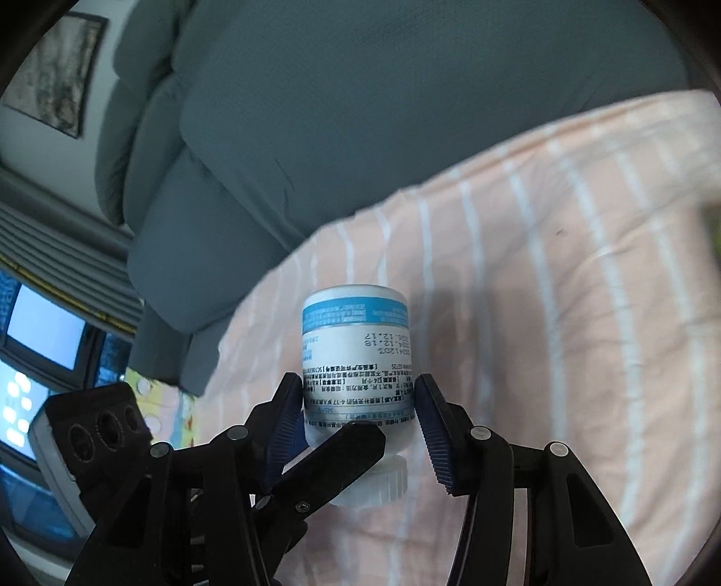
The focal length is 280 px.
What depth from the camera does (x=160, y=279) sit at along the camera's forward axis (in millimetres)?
568

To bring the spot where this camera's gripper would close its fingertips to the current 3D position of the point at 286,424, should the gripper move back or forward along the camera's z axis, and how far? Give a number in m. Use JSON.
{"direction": "back", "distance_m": 0.043}

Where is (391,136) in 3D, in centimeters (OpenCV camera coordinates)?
(3.1, -15.9, 22.1)

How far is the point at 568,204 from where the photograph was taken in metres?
0.150

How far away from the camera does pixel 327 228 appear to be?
1.085 ft

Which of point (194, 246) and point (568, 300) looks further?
point (194, 246)

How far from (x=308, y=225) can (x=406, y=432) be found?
30.5cm

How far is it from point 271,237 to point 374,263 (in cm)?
19.5

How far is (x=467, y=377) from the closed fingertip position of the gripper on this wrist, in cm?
9.1

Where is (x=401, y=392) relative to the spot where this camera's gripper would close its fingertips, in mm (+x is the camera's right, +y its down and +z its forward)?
(15, -4, -26)

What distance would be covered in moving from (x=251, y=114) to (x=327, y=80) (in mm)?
105

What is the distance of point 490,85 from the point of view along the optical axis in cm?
15.0

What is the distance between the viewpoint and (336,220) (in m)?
0.329

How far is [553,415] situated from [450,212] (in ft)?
0.644

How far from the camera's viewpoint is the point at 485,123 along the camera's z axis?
181 mm

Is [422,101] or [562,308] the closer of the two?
[562,308]

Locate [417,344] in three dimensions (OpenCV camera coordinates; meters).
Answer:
(0.047, 0.029, 0.222)

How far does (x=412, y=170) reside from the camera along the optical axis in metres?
0.249

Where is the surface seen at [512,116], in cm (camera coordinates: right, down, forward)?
(12.9, -16.2, 16.6)

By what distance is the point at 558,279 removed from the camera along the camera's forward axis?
0.150 m

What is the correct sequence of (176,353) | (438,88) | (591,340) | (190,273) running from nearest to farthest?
(591,340), (438,88), (190,273), (176,353)

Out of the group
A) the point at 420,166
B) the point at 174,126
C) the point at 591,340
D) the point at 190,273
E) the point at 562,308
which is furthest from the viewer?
the point at 190,273

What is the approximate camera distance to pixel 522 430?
0.448 ft

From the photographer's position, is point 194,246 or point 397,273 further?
point 194,246

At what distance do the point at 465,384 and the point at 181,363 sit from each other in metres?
0.912

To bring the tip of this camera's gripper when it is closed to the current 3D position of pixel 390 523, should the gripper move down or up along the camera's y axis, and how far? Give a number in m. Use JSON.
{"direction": "down", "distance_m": 0.123}

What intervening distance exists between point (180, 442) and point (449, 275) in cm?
70.0
